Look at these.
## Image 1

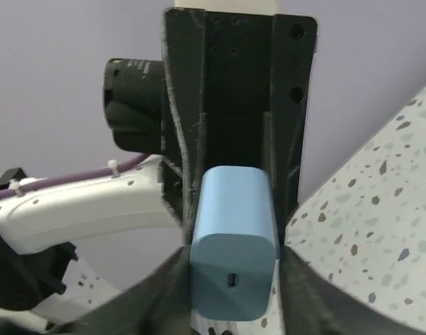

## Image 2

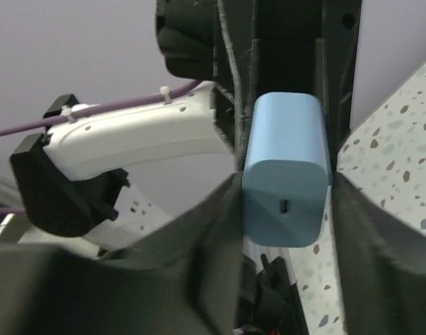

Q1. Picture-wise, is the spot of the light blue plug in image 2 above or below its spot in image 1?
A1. above

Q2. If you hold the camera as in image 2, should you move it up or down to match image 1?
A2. up

